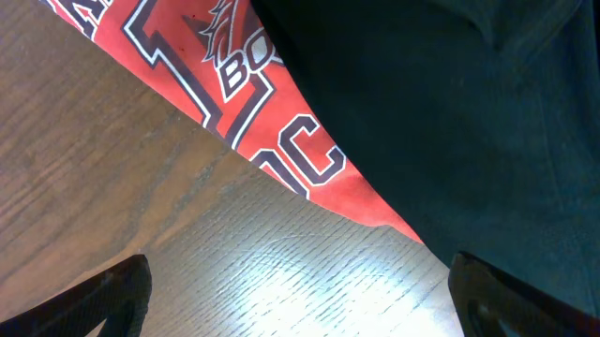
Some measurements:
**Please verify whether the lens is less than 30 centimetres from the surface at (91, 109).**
yes

